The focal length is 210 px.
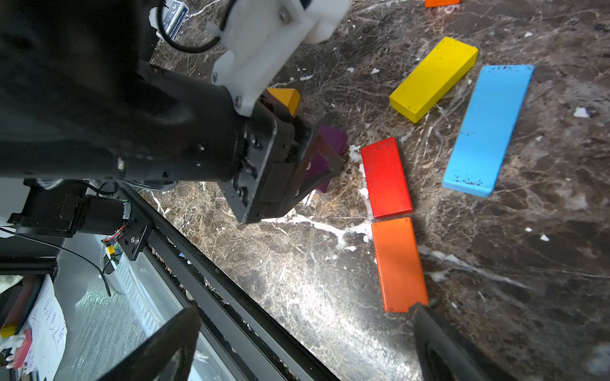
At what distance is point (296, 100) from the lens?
25.8cm

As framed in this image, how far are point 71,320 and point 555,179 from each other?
0.76 meters

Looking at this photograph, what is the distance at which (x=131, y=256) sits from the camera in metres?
0.37

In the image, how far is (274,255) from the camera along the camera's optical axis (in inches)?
9.01

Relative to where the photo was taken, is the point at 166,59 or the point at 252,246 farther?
the point at 166,59

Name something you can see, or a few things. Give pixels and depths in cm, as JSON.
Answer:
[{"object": "orange block", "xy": [399, 264], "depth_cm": 15.5}]

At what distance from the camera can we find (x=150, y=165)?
0.10 metres

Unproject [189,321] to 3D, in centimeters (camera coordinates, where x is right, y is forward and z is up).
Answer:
(-4.7, 8.9, -4.9)

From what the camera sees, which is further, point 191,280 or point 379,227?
point 191,280

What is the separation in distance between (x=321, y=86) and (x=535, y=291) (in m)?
0.24

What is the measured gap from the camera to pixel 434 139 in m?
0.18

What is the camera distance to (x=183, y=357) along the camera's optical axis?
85 millimetres

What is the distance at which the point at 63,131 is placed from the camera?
76 millimetres

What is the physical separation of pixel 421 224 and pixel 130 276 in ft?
1.46

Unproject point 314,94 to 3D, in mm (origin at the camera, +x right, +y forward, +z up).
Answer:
(15, 252, 111)

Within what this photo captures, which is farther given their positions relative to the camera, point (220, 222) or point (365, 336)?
point (220, 222)

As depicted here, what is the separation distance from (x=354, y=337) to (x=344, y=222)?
0.288 feet

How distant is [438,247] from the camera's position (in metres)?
0.16
